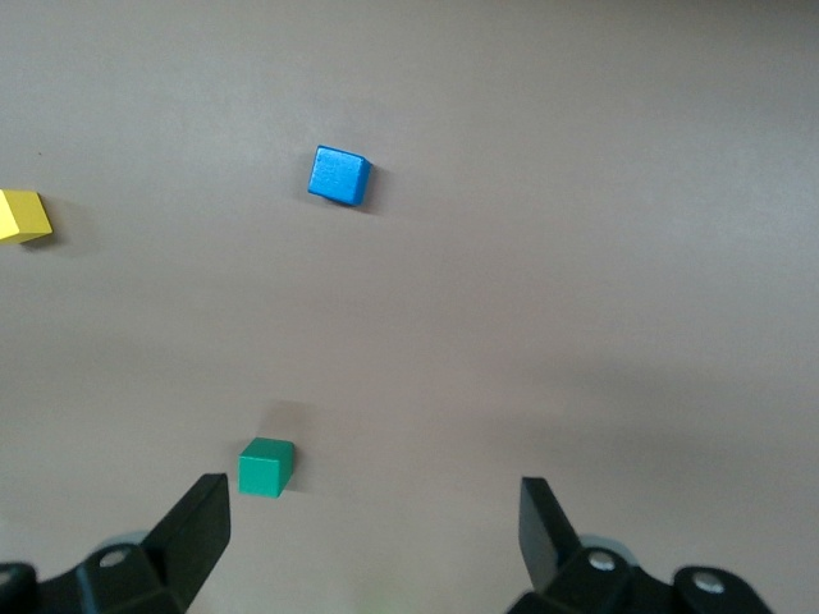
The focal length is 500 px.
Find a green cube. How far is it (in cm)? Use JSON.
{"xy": [266, 467], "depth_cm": 57.0}
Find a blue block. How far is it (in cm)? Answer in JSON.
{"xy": [339, 174], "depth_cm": 50.4}
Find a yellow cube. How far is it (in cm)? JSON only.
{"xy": [26, 215], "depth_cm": 55.7}
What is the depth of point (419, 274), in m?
0.569
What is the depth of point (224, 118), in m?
0.552
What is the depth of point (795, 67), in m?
0.505
